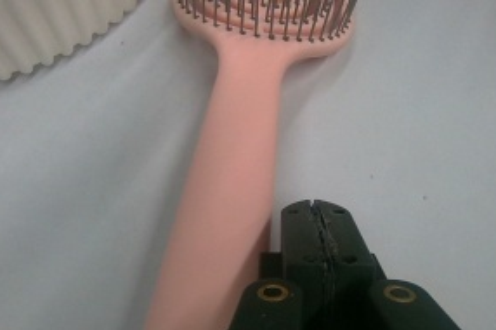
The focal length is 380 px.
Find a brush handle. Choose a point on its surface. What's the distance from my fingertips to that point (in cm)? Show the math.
Where the fingertips would meet: pixel (311, 233), depth ≈ 11.4 cm
Brush handle: pixel (219, 238), depth ≈ 9.5 cm
Ahead = object depth − fingertip depth = 9.5 − 11.4 = -1.9 cm
Right of the fingertips ≈ -2.5 cm
Down from the fingertips ≈ 0.0 cm
Total distance = √(ahead² + right² + down²) = √((-1.9)² + (-2.5)² + 0.0²) = 3.1 cm
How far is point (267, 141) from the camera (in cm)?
11.2
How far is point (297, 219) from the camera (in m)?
0.092
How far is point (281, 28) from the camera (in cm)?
12.9
